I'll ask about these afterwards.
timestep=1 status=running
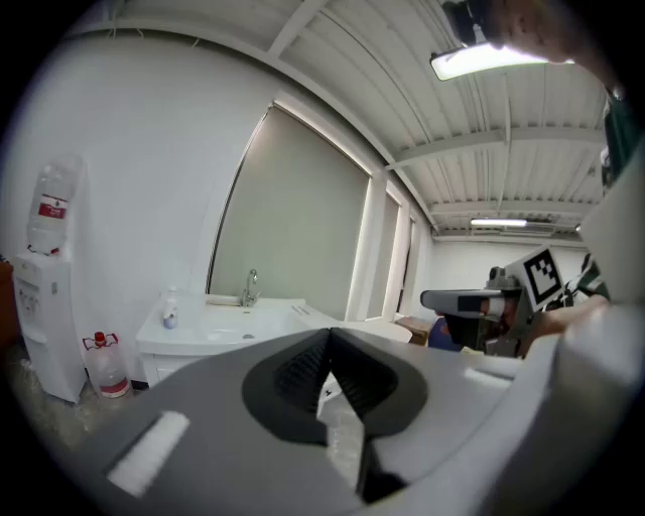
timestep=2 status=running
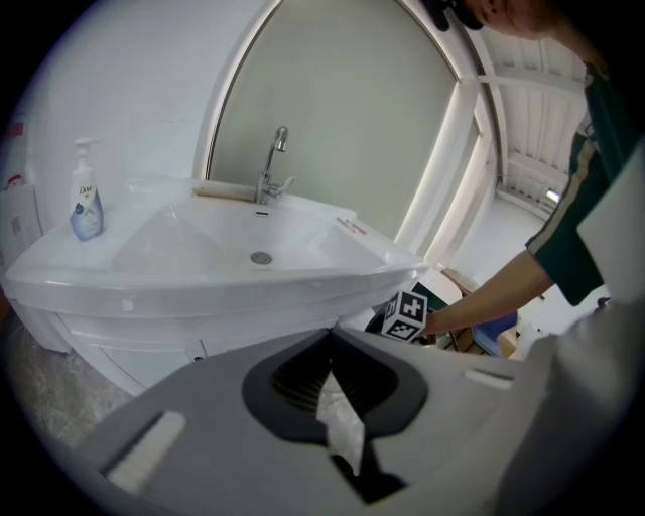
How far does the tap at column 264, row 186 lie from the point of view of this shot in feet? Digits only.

1.6

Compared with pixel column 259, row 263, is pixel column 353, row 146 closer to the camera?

nope

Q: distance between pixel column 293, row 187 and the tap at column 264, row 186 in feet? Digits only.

0.9

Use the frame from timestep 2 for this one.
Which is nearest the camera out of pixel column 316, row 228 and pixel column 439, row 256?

pixel column 316, row 228

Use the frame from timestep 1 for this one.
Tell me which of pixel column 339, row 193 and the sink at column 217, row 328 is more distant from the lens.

pixel column 339, row 193

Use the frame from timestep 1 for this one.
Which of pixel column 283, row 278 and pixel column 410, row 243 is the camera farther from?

pixel column 410, row 243

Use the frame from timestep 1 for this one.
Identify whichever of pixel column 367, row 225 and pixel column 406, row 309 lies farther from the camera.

pixel column 406, row 309

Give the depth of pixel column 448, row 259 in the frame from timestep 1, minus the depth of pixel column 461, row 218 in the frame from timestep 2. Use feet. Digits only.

5.8

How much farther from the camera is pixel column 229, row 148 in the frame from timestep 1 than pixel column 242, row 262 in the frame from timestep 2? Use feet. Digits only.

1.2

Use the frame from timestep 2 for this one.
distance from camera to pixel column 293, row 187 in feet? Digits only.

2.4

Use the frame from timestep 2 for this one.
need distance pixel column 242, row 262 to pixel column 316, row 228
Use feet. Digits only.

1.1

